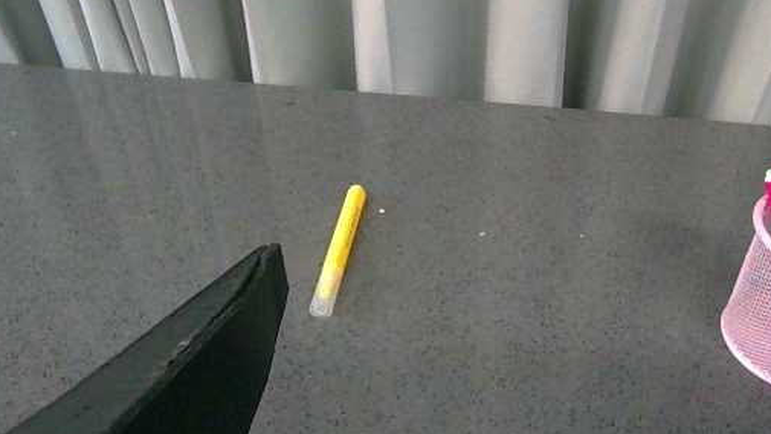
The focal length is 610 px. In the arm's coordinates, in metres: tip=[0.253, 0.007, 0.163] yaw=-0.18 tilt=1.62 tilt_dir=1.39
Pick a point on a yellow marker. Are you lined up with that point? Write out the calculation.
Yellow marker: at (336, 248)
Where the gripper would land if lowered vertically: below the image
Gap right in the image: about -0.101 m
Gap up in the image: about 0.285 m
Image right, in the arm's axes = (cos(yaw), sin(yaw)) = (cos(-0.18), sin(-0.18)) = (0.984, -0.179)
Image up, in the arm's axes = (-sin(yaw), cos(yaw)) = (0.179, 0.984)
Move = gap right * image right + gap up * image up = -0.101 * (0.984, -0.179) + 0.285 * (0.179, 0.984) = (-0.048, 0.299) m
Goal = tip + move = (0.253, 0.007) + (-0.048, 0.299) = (0.205, 0.306) m
Length of the move = sqrt((-0.048)^2 + 0.299^2) = 0.303 m
Lined up (within 0.02 m)? 0.303 >= 0.02, so no
